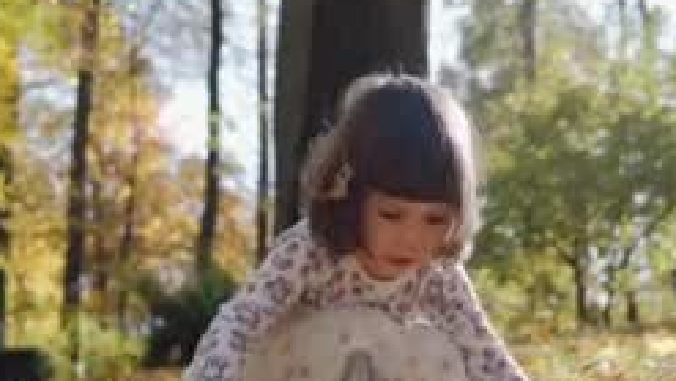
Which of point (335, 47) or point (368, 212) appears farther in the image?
point (335, 47)

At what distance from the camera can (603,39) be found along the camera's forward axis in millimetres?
25787

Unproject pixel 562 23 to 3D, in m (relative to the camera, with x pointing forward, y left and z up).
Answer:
(26.27, -4.53, 3.37)

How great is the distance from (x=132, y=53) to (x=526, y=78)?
28.1ft

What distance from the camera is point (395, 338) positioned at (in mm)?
2181

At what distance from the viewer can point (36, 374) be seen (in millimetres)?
10149

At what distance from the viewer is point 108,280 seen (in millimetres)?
21922

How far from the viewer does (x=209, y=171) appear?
16.4 meters

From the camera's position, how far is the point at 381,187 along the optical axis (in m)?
2.09

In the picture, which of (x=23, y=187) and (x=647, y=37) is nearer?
(x=23, y=187)

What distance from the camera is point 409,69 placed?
13.5ft

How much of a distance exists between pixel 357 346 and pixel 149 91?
1927 cm

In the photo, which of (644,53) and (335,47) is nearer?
(335,47)

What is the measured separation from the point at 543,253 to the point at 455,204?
15006 millimetres

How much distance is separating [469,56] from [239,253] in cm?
619

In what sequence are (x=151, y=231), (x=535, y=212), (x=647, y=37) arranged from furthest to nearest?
(x=151, y=231) → (x=647, y=37) → (x=535, y=212)

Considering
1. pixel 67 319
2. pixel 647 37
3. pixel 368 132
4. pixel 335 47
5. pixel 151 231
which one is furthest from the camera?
pixel 151 231

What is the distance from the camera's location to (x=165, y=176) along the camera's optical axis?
2315 cm

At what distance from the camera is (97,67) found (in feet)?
53.7

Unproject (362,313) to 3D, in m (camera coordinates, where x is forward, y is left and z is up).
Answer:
(2.22, -0.04, -0.21)

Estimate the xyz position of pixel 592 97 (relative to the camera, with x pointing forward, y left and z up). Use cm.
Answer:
(1706, -334, 122)

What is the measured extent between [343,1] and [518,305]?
12.1 m

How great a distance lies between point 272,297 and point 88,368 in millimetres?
8620
